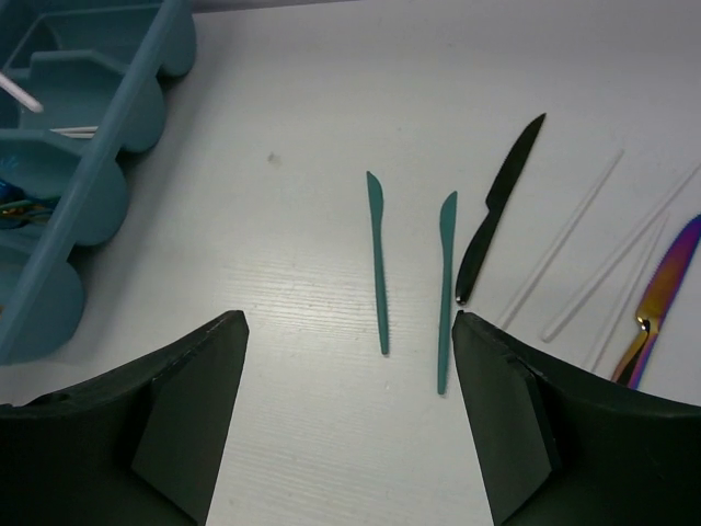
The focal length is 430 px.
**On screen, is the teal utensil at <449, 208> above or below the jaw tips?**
In the image, the teal utensil at <449, 208> is above the jaw tips.

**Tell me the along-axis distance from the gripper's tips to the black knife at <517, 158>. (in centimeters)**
25.9 cm ahead.

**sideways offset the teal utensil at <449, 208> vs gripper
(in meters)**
It comes to 0.094 m to the right.

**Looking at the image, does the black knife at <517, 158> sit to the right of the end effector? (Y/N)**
Y

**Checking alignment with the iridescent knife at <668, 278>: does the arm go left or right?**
I'm going with right.

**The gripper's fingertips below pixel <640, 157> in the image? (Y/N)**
Y.

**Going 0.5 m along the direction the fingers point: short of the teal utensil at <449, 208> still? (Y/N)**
N

